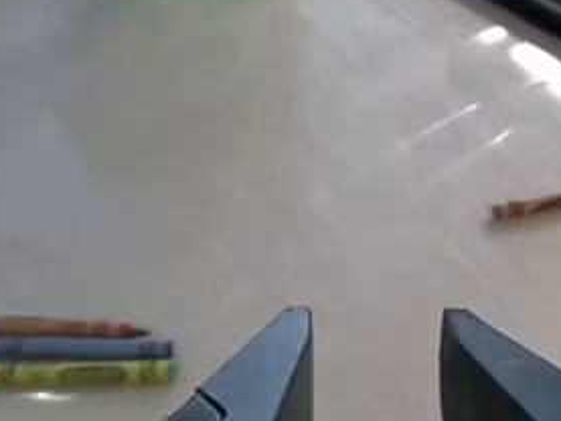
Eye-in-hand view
- farther from camera (point x=120, y=195 vs point x=456, y=292): point x=120, y=195
- point x=335, y=29 distance to camera (cm): 43.3
- true distance point x=11, y=41 to point x=120, y=195 (cm): 18.8
- farther target (point x=11, y=41, point x=555, y=59): point x=11, y=41
- point x=474, y=11 distance from lens (cm): 43.0
- true distance point x=335, y=29 to point x=296, y=345 (cm): 37.3
- camera depth of point x=296, y=345 (cm): 8.7
